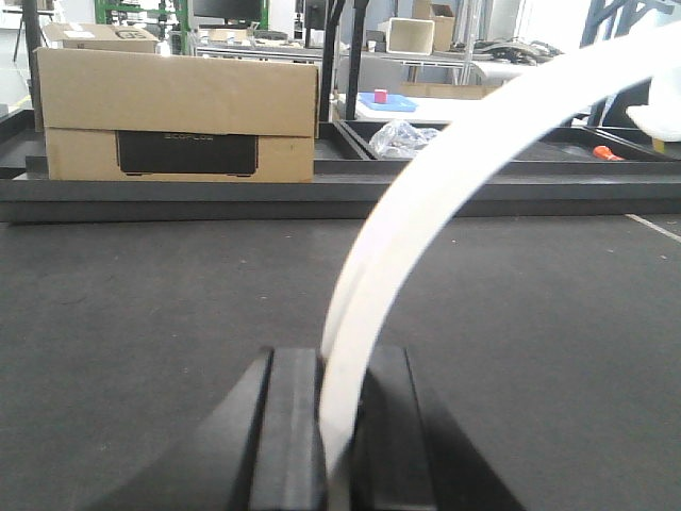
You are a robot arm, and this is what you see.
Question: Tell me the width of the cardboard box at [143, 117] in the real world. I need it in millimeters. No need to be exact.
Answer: around 208 mm

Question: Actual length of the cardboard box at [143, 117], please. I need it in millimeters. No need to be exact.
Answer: around 440 mm

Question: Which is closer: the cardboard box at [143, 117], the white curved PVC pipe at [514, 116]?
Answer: the white curved PVC pipe

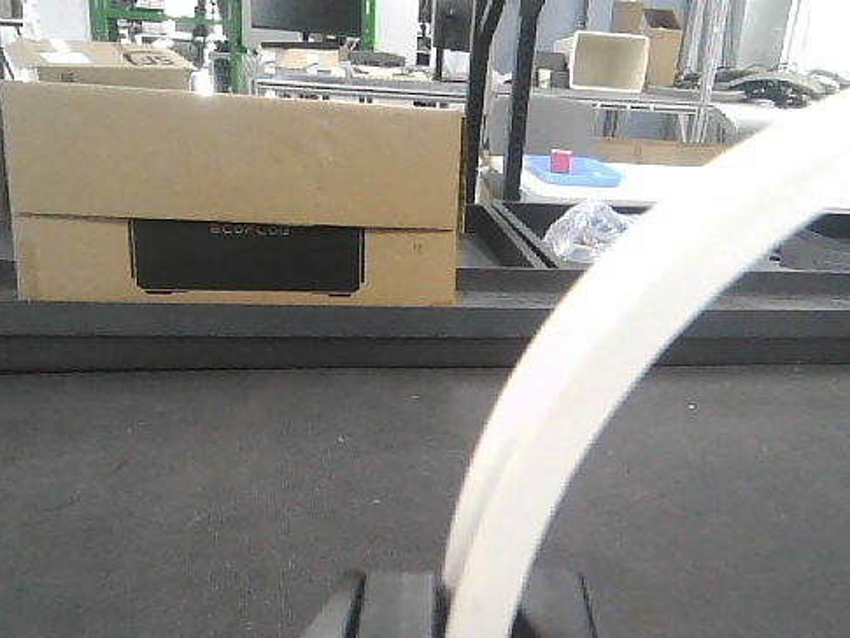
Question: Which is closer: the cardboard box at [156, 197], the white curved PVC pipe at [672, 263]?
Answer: the white curved PVC pipe

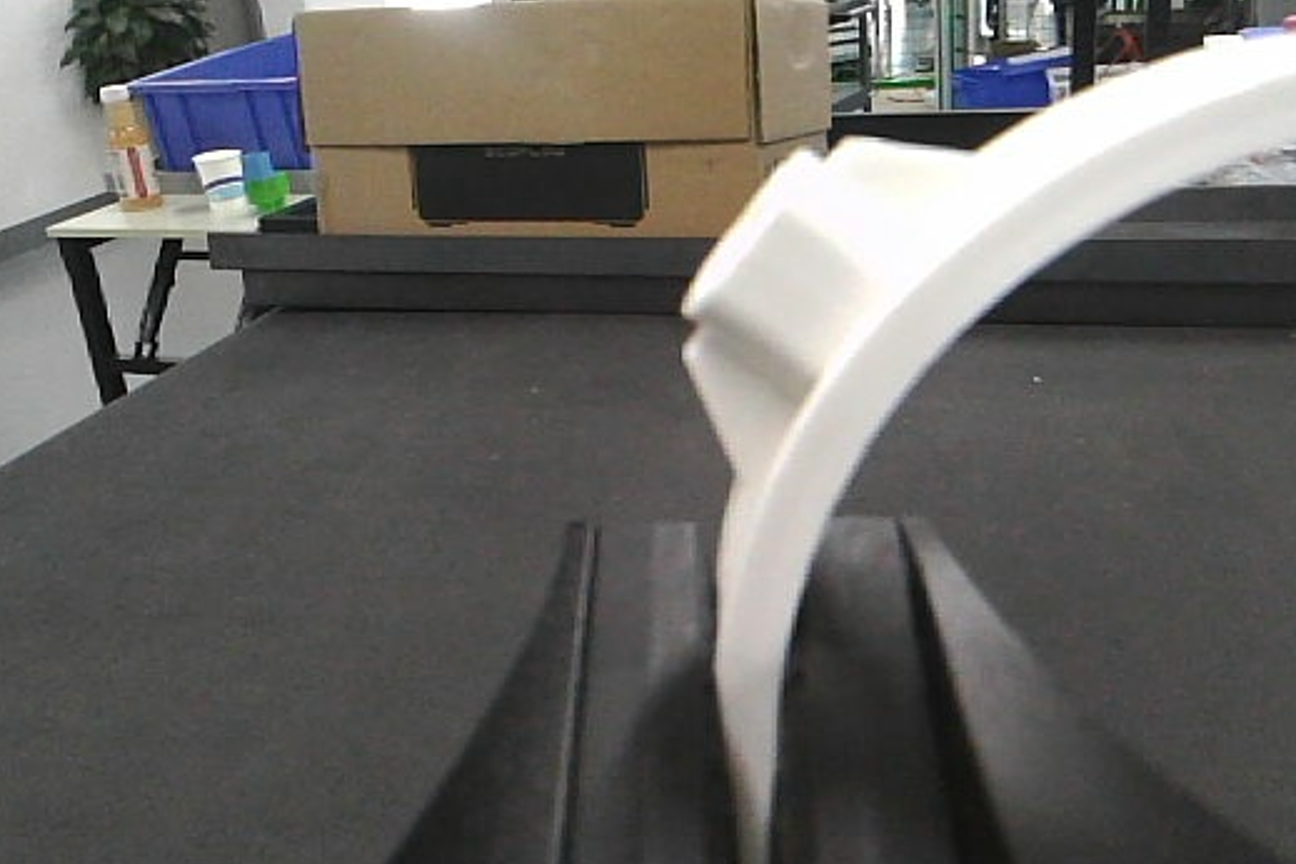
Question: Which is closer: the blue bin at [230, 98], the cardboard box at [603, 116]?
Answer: the cardboard box

